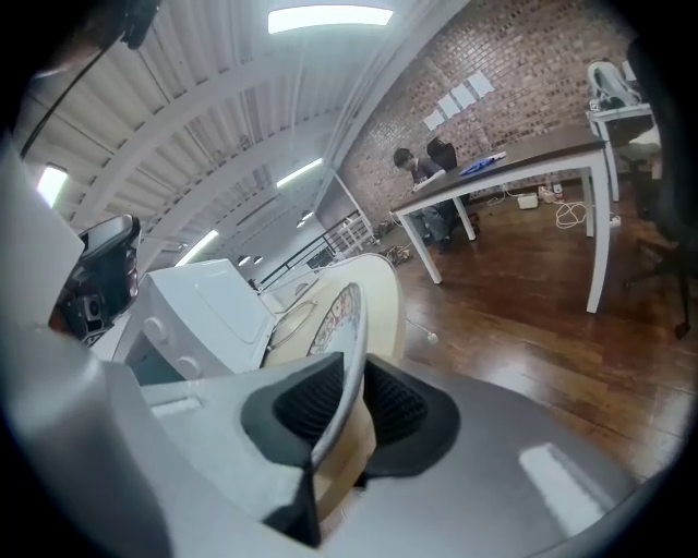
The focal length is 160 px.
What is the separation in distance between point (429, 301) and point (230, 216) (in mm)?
4855

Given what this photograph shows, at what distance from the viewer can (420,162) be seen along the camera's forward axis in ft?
4.82

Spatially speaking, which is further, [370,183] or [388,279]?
[370,183]

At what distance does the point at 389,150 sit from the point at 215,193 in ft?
10.37

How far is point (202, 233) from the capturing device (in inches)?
125.93

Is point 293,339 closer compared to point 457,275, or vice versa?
point 293,339

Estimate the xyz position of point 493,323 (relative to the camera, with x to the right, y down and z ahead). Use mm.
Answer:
(748, 261, 708)

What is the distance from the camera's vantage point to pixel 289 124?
2.19 m

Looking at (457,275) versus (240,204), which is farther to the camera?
(240,204)

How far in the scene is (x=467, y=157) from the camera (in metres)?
1.76

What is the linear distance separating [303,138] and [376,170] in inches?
66.48

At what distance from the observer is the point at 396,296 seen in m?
0.21

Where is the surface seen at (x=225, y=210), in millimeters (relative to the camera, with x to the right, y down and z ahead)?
(-3067, -1525, 3260)

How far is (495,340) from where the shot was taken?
2.068 ft

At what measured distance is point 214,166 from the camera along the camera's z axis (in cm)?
186.2

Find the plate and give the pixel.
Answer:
(338, 317)

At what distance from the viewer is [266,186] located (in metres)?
3.75

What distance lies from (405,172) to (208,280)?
136.52 inches
